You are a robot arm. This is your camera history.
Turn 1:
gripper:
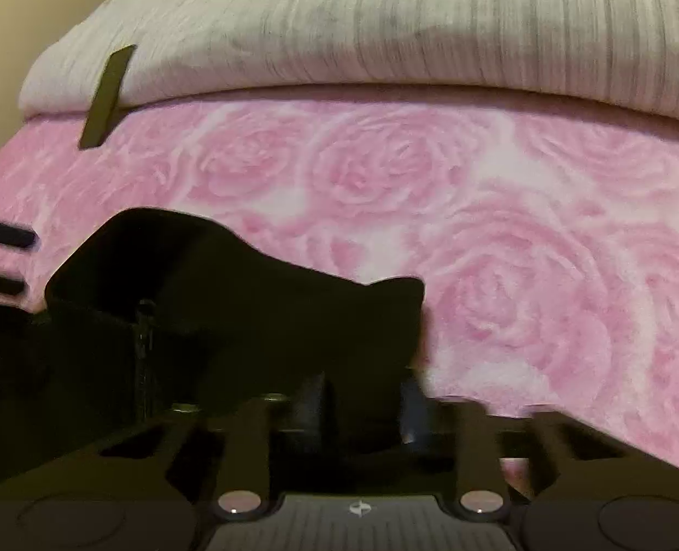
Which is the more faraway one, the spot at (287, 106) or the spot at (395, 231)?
Probably the spot at (287, 106).

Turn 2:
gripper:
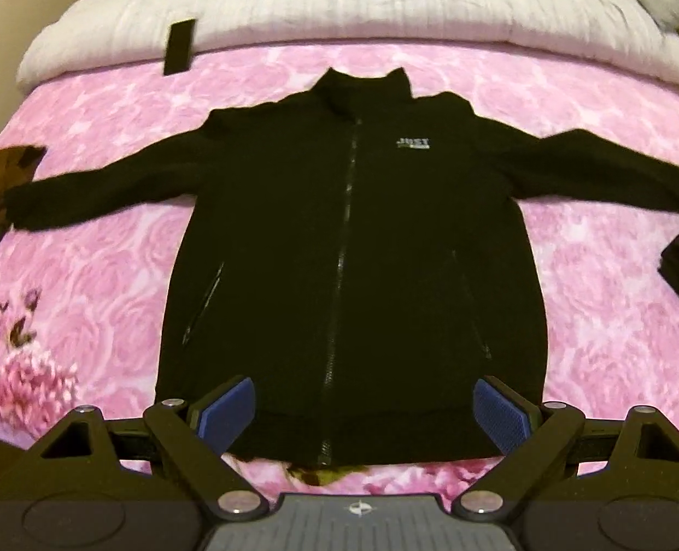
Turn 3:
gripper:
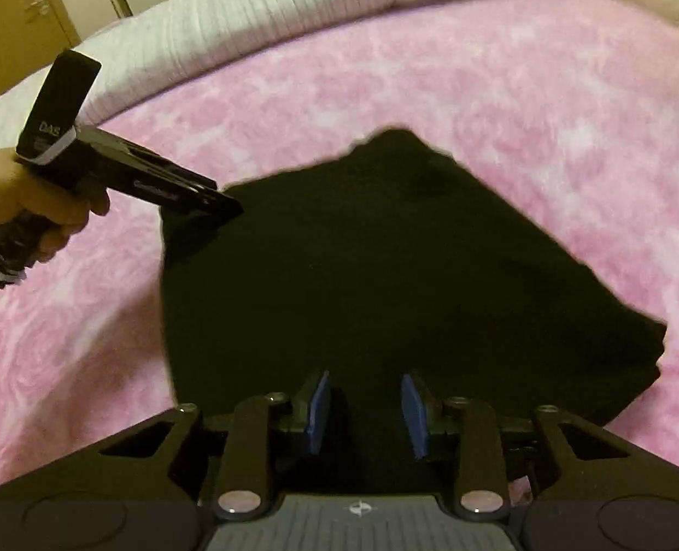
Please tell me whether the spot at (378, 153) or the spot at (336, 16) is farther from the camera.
That's the spot at (336, 16).

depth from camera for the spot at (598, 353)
Estimated at 15.0 centimeters.

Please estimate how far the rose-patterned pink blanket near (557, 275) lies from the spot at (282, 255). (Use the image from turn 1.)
About 14.2 centimeters apart.

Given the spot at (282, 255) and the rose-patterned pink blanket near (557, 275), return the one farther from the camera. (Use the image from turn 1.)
It's the spot at (282, 255).

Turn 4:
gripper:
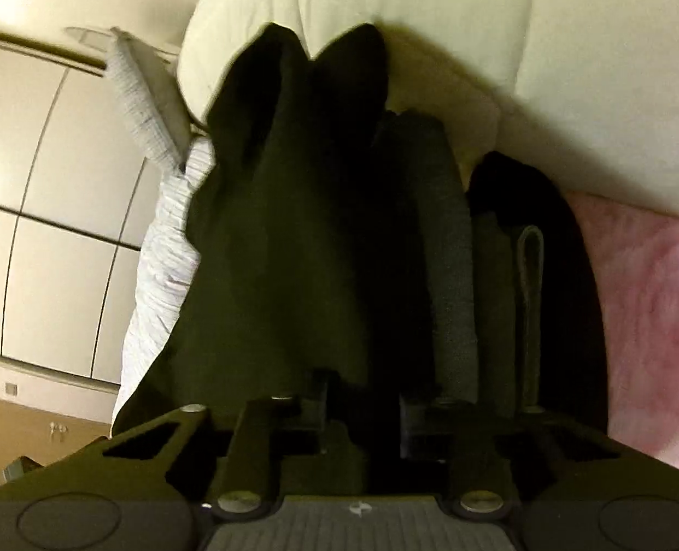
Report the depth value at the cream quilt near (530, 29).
Estimated at 12.8 centimeters.

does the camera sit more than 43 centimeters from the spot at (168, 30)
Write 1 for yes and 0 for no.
1

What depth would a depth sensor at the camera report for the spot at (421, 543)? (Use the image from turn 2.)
It's 4.5 centimeters away.

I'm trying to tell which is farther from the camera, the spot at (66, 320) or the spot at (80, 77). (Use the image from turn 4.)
Looks like the spot at (66, 320).

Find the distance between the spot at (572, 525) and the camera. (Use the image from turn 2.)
Looks like 4.4 centimeters.

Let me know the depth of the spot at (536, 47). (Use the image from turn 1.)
It's roughly 21.7 centimeters from the lens.

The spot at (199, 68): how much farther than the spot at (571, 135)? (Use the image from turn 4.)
By about 40.4 centimeters.

